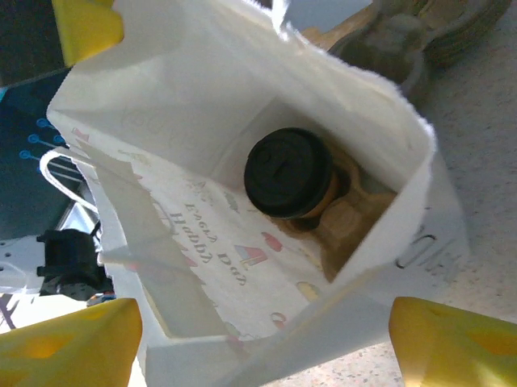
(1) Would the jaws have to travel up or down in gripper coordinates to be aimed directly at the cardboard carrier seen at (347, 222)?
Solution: Down
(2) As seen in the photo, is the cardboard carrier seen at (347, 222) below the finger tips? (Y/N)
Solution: N
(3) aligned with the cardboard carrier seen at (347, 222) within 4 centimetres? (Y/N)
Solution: N
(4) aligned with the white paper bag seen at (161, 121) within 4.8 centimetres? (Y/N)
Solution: N
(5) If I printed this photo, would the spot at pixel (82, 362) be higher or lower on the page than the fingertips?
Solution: Lower
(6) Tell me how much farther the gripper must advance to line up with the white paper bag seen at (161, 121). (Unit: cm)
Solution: Roughly 17.6 centimetres
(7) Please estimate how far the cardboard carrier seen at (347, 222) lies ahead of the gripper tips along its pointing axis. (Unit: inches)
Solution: Roughly 7.1 inches
